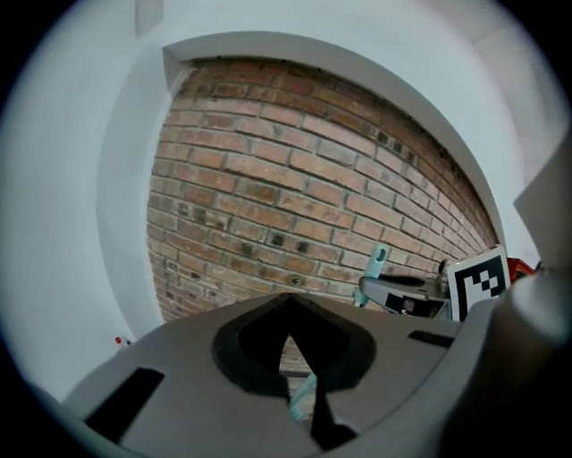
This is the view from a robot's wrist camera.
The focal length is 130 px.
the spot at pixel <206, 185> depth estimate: 35cm
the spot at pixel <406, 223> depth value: 39cm
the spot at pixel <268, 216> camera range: 38cm
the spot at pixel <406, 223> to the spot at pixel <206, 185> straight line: 67cm
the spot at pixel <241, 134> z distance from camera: 32cm
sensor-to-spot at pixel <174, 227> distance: 38cm
